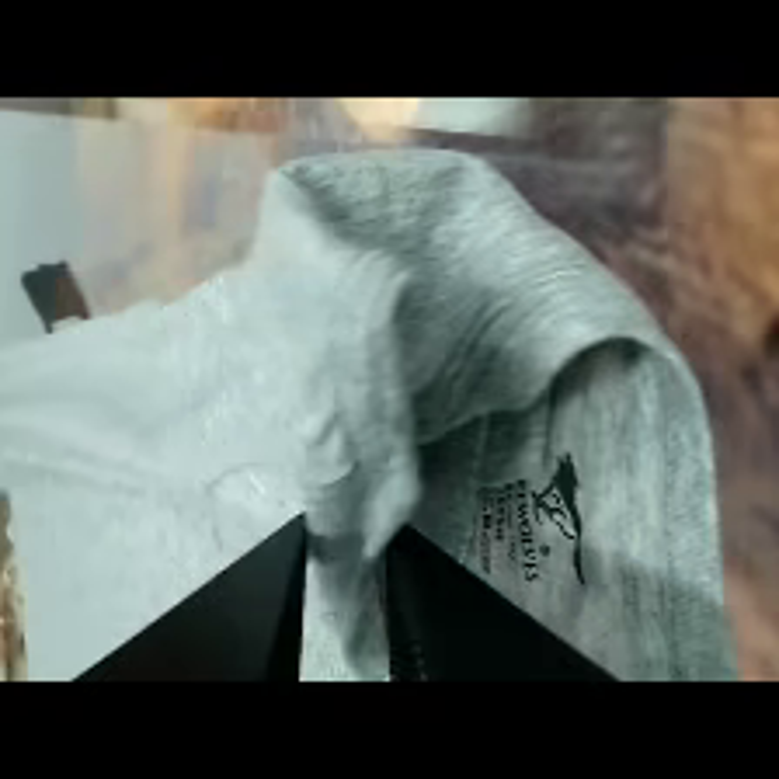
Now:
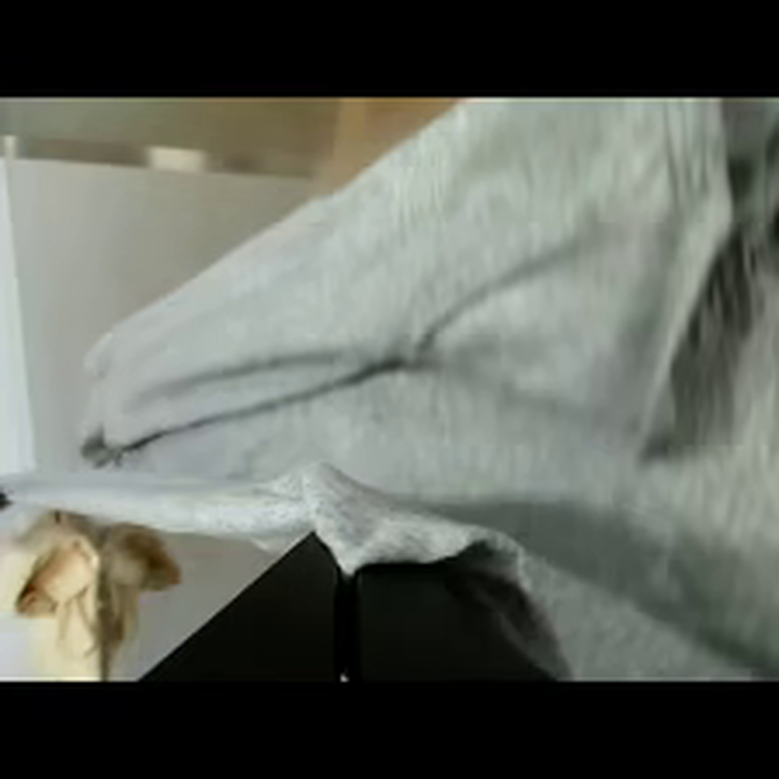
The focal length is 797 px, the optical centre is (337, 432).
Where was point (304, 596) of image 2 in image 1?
on the gripper
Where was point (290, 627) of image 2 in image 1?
on the gripper
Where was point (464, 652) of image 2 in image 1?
on the gripper
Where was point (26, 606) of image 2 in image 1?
out of view
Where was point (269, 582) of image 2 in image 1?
on the gripper
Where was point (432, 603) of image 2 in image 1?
on the gripper
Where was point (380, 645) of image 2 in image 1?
on the gripper
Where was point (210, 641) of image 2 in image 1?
on the gripper
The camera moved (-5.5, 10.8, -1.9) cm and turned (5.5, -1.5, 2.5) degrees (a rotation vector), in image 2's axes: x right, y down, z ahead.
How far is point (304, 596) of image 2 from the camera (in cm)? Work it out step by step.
Match in image 1: it moves with the camera, so can't triangulate
Estimated depth ≈ 14.7 cm
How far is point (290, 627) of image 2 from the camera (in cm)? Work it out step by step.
Match in image 1: it moves with the camera, so can't triangulate
Estimated depth ≈ 13.5 cm
